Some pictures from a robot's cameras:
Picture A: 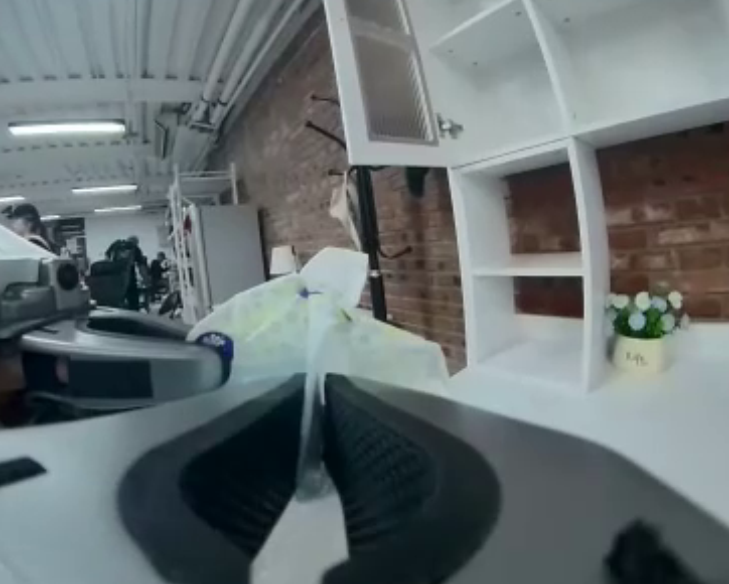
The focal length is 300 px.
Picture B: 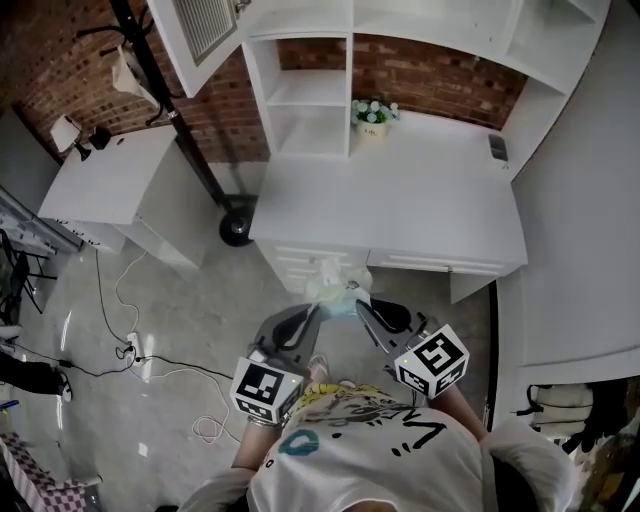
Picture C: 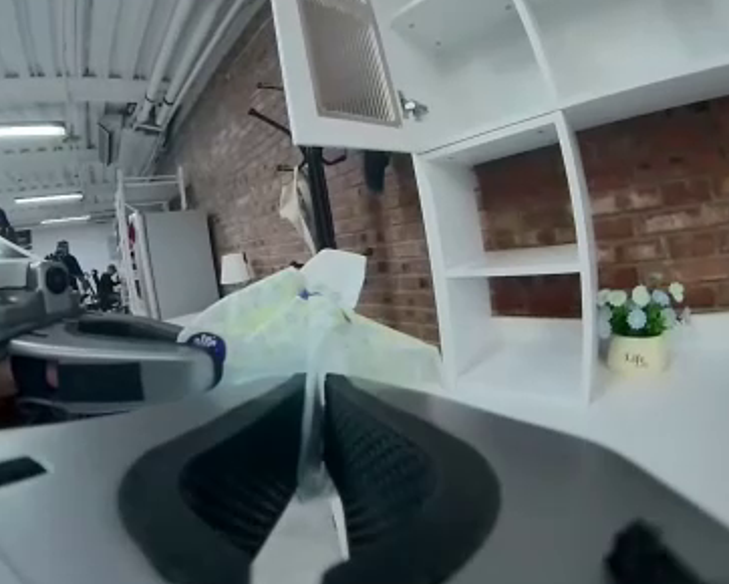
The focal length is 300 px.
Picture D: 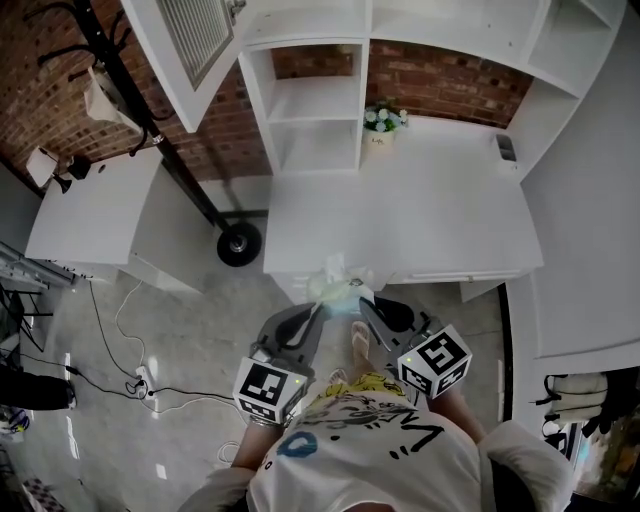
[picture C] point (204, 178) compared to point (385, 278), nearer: point (385, 278)
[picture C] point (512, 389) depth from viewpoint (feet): 2.0
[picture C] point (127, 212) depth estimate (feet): 7.4
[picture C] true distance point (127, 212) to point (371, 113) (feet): 9.4
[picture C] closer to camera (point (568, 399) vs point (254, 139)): point (568, 399)
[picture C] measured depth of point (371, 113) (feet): 1.6
